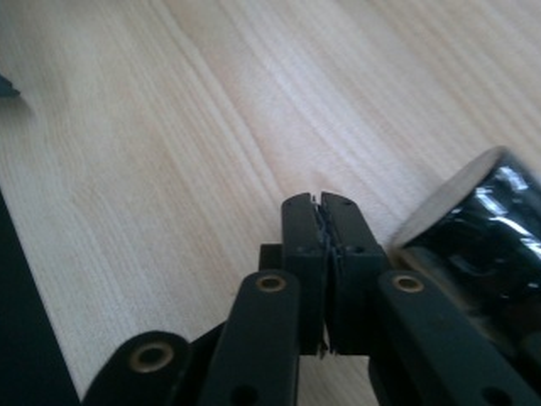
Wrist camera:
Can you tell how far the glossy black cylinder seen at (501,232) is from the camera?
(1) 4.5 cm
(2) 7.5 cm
2
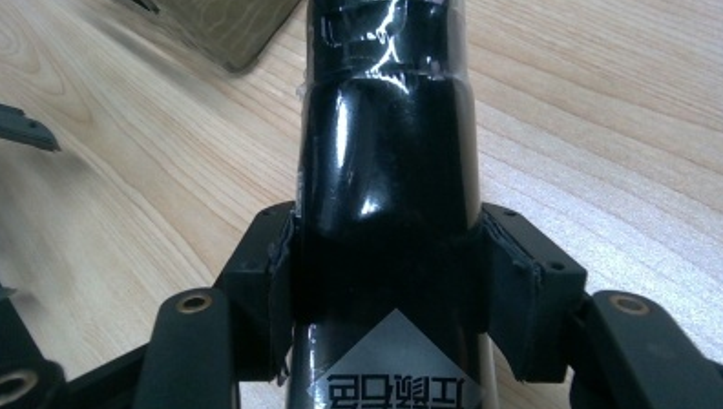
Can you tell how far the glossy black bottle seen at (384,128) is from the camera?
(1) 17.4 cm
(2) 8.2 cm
2
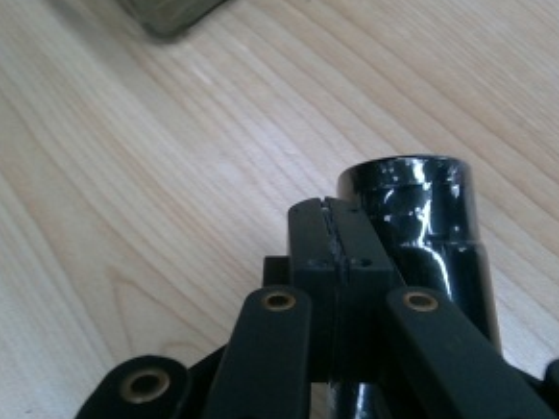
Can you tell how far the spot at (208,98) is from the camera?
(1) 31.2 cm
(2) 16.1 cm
2
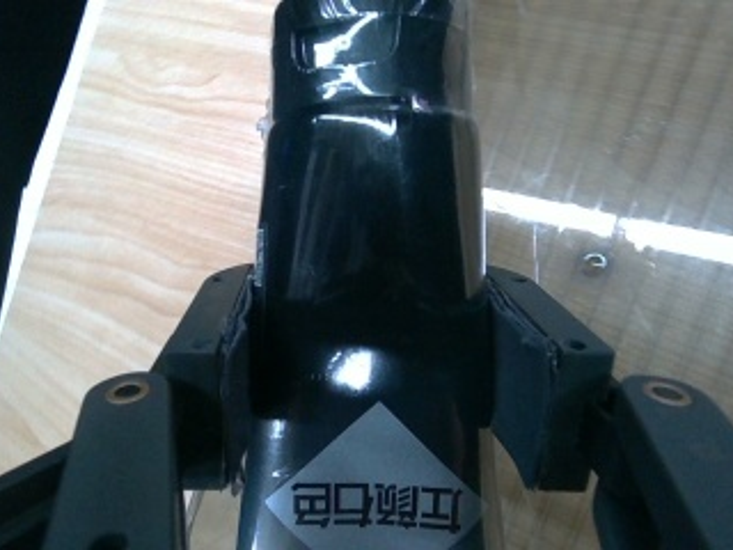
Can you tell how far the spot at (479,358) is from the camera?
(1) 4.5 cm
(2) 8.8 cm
2
